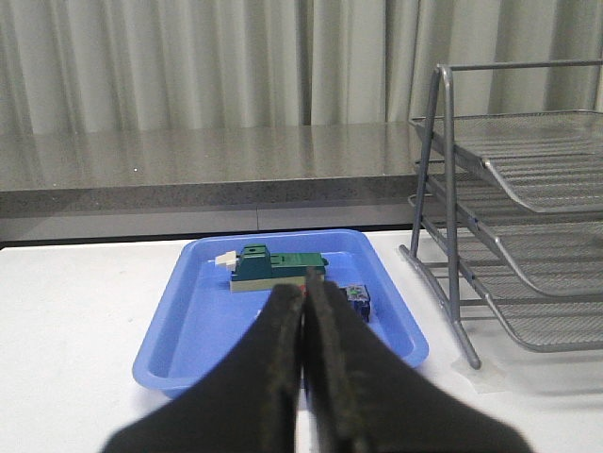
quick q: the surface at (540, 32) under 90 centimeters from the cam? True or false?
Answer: false
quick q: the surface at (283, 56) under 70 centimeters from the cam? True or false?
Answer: false
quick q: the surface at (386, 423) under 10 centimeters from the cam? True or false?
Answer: true
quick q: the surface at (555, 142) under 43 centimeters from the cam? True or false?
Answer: false
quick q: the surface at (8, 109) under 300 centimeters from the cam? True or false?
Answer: true
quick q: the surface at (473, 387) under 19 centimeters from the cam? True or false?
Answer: false
